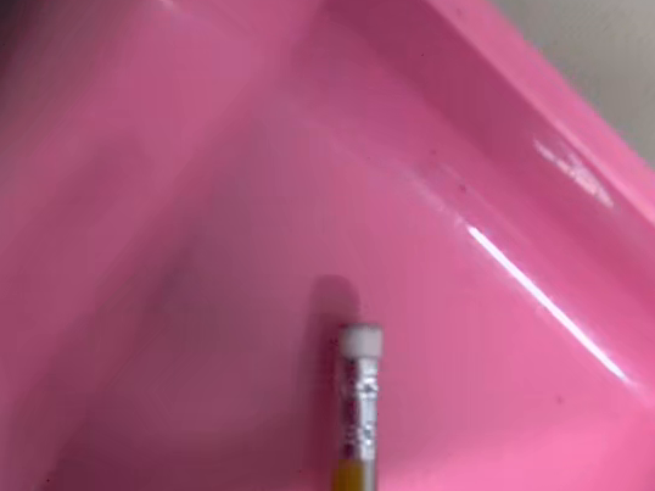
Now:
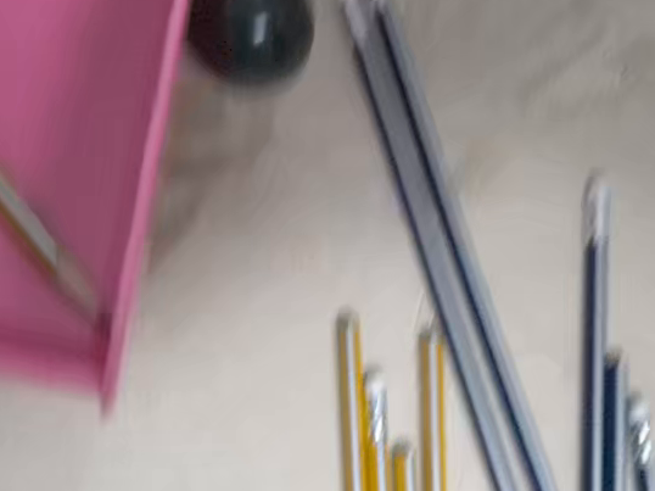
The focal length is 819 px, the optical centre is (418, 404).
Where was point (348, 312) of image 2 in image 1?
out of view
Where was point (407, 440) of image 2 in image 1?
out of view
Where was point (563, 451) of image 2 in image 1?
out of view
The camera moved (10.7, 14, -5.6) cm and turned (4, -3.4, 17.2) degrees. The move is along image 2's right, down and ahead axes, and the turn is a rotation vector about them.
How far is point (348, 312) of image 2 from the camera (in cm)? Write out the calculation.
Same point in image 1: out of view, so can't triangulate
Estimated depth ≈ 26.5 cm
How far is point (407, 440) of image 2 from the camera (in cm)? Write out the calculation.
Same point in image 1: out of view, so can't triangulate
Estimated depth ≈ 26.7 cm
